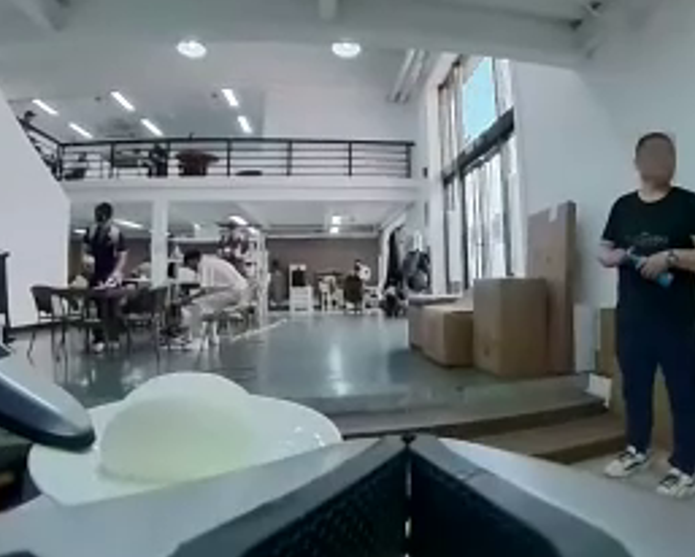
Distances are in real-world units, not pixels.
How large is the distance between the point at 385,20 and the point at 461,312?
2.17 metres

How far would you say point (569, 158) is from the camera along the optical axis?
2759 mm

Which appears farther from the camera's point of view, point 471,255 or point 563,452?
point 471,255

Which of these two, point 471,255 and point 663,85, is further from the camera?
point 471,255

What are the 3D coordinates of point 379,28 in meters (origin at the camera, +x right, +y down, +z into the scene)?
(0.169, -1.569, 2.297)

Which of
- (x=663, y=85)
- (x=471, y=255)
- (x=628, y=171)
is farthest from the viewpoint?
(x=471, y=255)

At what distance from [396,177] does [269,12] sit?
2807 millimetres

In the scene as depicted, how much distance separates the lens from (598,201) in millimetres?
2458

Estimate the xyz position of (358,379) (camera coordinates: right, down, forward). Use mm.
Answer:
(68, 709, 2841)

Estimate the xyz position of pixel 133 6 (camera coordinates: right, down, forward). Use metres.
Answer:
(-1.425, -1.689, 2.203)

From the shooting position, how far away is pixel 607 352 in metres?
2.37

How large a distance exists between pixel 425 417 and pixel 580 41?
2773mm

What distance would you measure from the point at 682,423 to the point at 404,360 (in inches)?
86.08

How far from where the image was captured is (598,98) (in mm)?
2331

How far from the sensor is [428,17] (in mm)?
2312

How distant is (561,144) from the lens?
2.85m

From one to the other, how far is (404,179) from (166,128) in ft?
10.11

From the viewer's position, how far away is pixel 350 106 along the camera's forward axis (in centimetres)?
463.7

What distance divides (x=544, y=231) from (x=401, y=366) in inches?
60.54

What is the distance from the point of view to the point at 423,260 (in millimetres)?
5137

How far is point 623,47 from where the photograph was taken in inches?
79.27

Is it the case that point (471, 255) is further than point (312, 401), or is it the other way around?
point (471, 255)

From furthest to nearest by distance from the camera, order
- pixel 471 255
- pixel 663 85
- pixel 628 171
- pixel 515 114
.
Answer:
1. pixel 471 255
2. pixel 515 114
3. pixel 628 171
4. pixel 663 85
